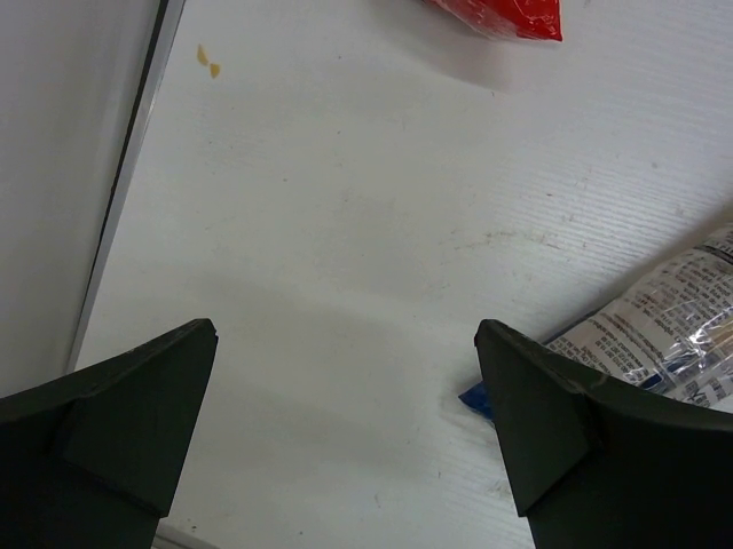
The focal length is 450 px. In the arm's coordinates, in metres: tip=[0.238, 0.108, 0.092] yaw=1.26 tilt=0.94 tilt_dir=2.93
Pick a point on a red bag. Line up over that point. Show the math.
Red bag: pixel (520, 17)
Spot straight below the gripper: (380, 319)
Error right in the image ≈ 0.064 m
Error up in the image ≈ 0.125 m
Image right, in the arm's axes = (cos(yaw), sin(yaw)) = (cos(1.26), sin(1.26)) = (0.306, 0.952)
Image up, in the arm's axes = (-sin(yaw), cos(yaw)) = (-0.952, 0.306)
Move = error right × image right + error up × image up = 0.064 × (0.306, 0.952) + 0.125 × (-0.952, 0.306) = (-0.099, 0.099) m
Goal = tip + move = (0.238, 0.108) + (-0.099, 0.099) = (0.139, 0.207) m
Distance to move = √((-0.099)² + 0.099²) = 0.140 m
Already lined up (within 0.02 m)? 0.140 ≥ 0.02, so no
